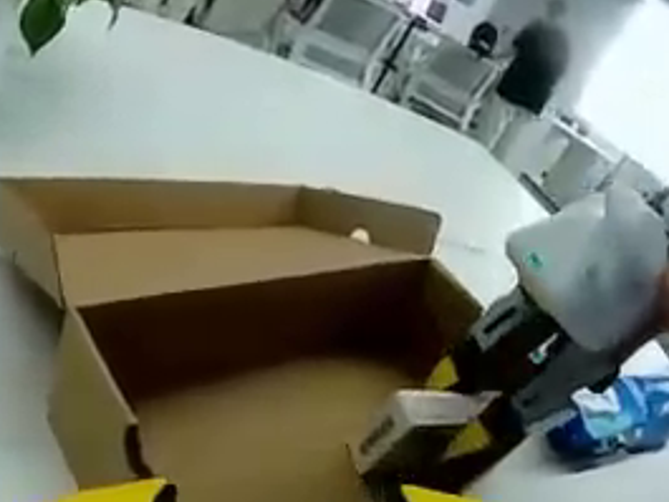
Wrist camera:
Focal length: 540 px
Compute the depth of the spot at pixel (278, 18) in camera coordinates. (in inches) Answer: 112.3 in, roughly.
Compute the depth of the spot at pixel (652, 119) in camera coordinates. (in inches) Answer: 163.3 in, roughly.
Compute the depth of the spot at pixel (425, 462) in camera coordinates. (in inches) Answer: 13.3 in, roughly.
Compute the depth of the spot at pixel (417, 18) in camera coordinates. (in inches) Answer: 134.3 in, roughly.
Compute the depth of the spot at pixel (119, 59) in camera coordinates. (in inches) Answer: 27.1 in, roughly.
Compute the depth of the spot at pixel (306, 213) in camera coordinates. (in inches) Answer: 19.8 in, roughly.
